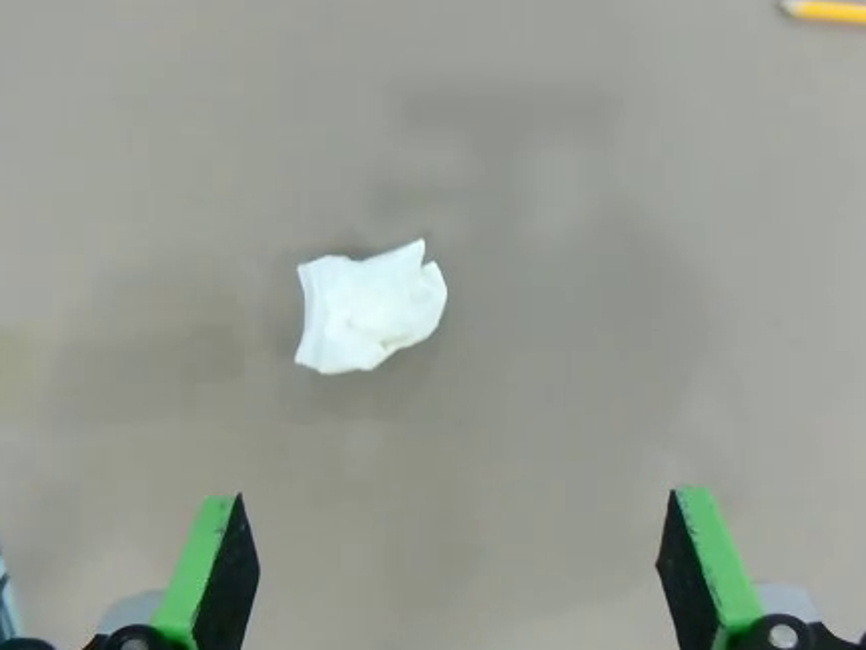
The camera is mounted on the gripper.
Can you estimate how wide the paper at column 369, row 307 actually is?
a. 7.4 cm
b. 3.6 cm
b.
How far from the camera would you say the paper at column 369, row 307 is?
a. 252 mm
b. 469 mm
a.
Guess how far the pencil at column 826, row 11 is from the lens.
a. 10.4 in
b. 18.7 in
a.
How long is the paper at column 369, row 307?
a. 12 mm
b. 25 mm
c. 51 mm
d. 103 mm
c.
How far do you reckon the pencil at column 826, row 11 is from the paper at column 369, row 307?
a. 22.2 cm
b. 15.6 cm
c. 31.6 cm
a.
